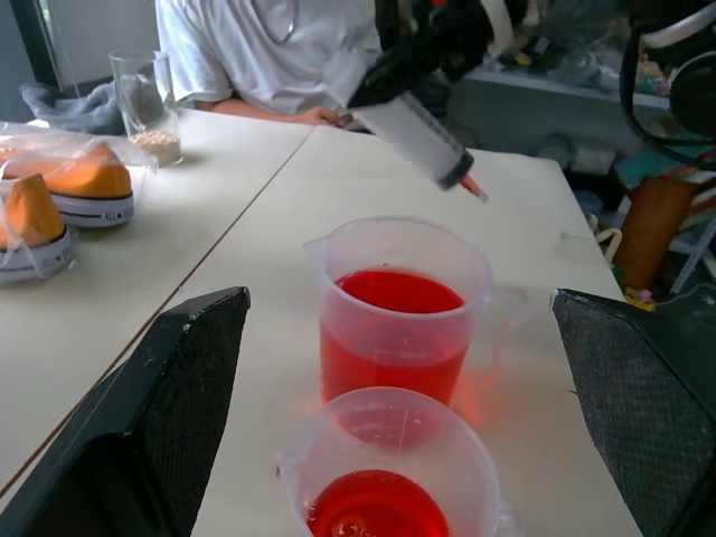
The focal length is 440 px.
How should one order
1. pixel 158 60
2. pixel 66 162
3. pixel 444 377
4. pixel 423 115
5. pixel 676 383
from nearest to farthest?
pixel 676 383
pixel 444 377
pixel 423 115
pixel 66 162
pixel 158 60

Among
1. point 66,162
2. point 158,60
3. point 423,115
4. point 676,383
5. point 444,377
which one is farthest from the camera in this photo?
point 158,60

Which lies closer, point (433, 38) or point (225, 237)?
point (433, 38)

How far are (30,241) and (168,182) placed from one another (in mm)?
194

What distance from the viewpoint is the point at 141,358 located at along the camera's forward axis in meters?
0.066

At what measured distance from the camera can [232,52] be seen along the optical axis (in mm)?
919

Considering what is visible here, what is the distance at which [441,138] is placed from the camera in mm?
289

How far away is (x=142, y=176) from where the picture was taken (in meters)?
0.417

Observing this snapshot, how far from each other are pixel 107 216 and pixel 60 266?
0.061 m

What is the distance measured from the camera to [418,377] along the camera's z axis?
22.0 centimetres

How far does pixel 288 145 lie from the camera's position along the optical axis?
0.624m

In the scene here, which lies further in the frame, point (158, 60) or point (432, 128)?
point (158, 60)

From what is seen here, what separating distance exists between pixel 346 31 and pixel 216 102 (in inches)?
12.78

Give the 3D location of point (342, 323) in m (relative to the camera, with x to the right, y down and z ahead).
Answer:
(-0.007, 0.026, 0.215)

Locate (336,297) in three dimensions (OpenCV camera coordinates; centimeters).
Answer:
(-1.0, 1.3, 21.0)

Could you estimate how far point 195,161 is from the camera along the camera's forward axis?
555 mm

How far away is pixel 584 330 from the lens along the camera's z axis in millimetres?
87

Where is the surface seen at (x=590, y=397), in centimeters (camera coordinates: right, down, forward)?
(4.5, 2.5, 8.4)

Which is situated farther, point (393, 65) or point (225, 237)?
point (225, 237)

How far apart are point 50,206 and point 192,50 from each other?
0.699 metres

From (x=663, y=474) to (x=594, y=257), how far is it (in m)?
0.425

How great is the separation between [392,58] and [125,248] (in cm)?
28.1

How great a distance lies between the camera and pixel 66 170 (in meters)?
0.358
